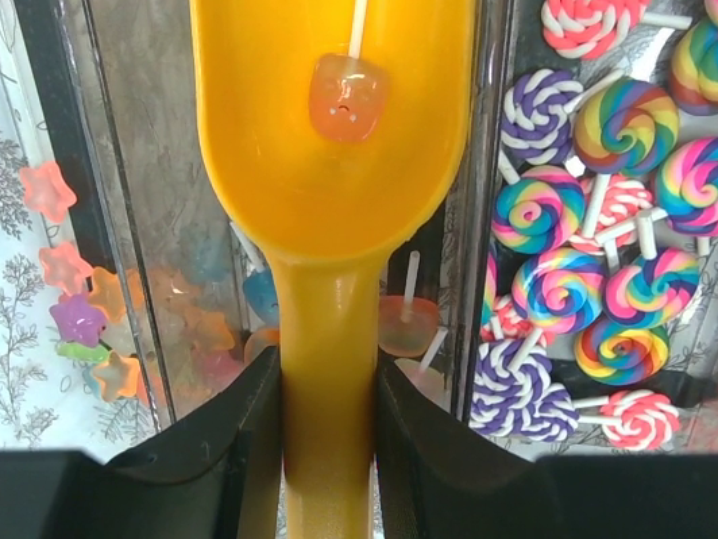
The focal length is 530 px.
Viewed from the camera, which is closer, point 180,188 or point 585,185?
point 585,185

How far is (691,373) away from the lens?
0.179 meters

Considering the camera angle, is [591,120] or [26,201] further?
[26,201]

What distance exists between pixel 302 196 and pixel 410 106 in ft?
0.110

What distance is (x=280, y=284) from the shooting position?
0.390 feet

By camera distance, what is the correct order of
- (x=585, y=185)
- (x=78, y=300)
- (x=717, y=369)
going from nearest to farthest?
(x=585, y=185) < (x=717, y=369) < (x=78, y=300)

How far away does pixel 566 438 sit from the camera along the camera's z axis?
0.195 meters

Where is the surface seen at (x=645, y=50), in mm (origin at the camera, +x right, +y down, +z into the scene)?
(73, -56, 141)

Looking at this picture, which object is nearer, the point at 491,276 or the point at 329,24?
the point at 329,24

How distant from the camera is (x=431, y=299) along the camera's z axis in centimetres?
17.6

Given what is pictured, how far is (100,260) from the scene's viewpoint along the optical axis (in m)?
0.194

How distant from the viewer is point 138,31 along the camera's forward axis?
6.40 inches

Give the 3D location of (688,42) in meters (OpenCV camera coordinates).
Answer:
(0.082, -0.056, 0.138)

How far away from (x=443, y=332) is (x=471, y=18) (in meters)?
0.100

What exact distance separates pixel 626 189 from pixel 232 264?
0.128m

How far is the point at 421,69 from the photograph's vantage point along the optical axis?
4.97 inches

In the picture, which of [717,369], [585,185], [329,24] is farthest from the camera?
[717,369]

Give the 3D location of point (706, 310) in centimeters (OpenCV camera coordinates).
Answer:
(10.9, 1.3, 17.0)

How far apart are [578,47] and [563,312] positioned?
75 mm

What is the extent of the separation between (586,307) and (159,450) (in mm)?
136

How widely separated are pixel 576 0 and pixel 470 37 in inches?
1.70

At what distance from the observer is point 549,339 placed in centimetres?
17.6

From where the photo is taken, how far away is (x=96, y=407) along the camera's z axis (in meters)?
0.233
